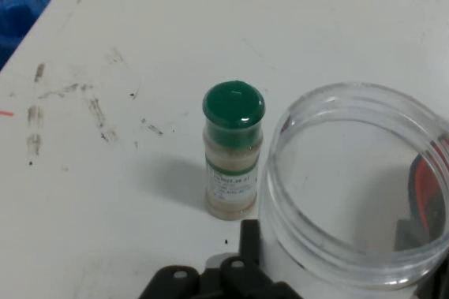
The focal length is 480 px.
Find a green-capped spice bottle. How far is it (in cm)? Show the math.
Pixel: (233, 104)
Edge pixels: (205, 150), (260, 150)
Size in pixels = 260 - 205 = 55 px
Real size ≈ 3.4 cm
Depth = focal length · real size / size in pixels = 480 · 3.4 / 55 = 29.7 cm
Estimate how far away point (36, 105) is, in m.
0.40
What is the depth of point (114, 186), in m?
0.36
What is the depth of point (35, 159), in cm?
36.8
